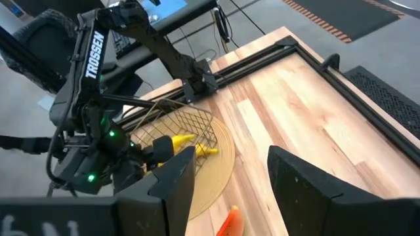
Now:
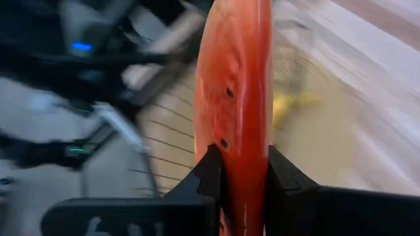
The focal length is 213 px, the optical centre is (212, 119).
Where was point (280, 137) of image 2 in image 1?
[196, 170]
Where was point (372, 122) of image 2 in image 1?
[240, 172]
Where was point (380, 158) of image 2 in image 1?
[236, 191]
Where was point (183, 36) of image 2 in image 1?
[167, 92]
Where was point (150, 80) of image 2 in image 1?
[137, 115]
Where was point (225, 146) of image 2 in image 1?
moved
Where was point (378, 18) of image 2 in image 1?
[264, 119]
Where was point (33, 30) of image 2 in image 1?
[63, 48]
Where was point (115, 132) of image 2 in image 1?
hidden
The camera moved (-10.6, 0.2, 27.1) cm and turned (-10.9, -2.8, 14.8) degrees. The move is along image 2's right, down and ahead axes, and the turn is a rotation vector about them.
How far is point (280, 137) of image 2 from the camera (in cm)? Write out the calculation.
In image 1: (196, 170)
Lens distortion: small
With the camera's turn undone = (196, 170) rotated by (10.9, 2.8, -14.8) degrees = (215, 130)
Shift in x = 215 - 280 = -65 px
Pixels from centre = 215 - 212 = 3 px
Depth = (focal length · move right - pixels from centre · move ahead) / shift = (213 · (-10.6) - 3 · 27.1) / (-65) = (-2257.8 - 81.3) / (-65) = -2339.1 / (-65) = 36.0 cm
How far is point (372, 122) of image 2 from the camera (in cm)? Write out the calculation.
In image 1: (240, 172)
Lens distortion: small
With the camera's turn undone = (240, 172) rotated by (10.9, 2.8, -14.8) degrees = (257, 121)
Shift in x = 257 - 372 = -115 px
Pixels from centre = 257 - 212 = 45 px
Depth = (focal length · move right - pixels from centre · move ahead) / shift = (213 · (-10.6) - 45 · 27.1) / (-115) = (-2257.8 - 1219.5) / (-115) = -3477.3 / (-115) = 30.2 cm
